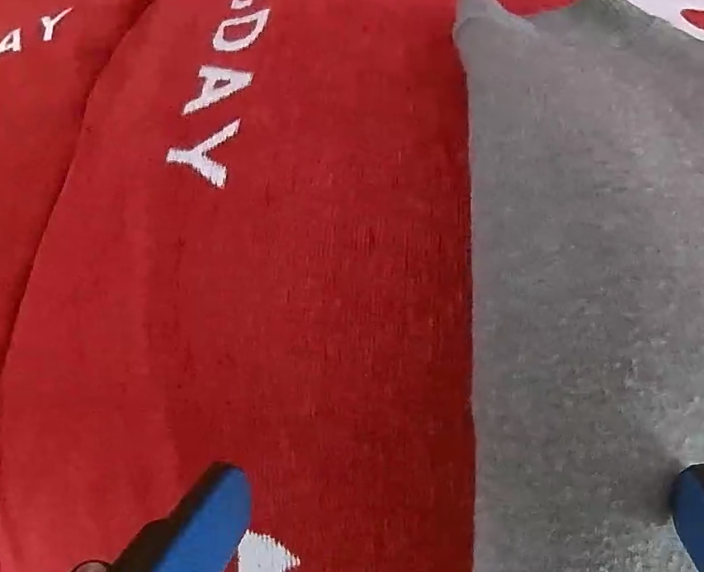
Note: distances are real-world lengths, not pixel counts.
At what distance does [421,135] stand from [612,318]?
113mm

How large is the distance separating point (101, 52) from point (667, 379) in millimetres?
352

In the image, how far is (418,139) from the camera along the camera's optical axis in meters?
0.197

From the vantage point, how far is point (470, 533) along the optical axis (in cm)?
15.2

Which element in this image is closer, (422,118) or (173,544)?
(173,544)

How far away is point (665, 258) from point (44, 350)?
260mm

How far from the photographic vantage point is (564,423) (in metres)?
0.115

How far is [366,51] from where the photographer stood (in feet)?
0.716

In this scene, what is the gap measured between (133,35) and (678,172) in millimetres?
314

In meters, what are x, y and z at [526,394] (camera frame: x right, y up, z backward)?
(0.044, -0.028, -0.123)

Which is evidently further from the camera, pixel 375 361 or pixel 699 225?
pixel 375 361

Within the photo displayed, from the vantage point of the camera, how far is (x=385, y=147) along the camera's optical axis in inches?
7.83

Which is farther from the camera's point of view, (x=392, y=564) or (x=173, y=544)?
(x=392, y=564)

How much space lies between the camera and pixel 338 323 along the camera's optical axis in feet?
0.594

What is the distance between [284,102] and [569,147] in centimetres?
13.2

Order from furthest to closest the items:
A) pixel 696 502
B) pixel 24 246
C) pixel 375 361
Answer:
pixel 24 246
pixel 375 361
pixel 696 502

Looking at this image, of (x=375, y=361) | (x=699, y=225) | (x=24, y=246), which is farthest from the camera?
(x=24, y=246)

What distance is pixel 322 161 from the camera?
203mm

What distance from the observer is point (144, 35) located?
0.274 metres

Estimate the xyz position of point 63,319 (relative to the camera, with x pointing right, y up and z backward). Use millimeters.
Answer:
(-142, -13, -219)

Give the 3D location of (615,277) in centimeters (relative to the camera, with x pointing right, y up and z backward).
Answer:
(6.7, 0.3, -11.8)

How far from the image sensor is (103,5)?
0.290m

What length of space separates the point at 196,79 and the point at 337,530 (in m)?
0.215
